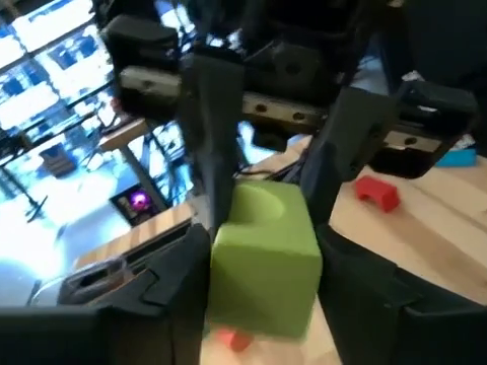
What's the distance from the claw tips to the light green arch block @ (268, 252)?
2.2 cm.
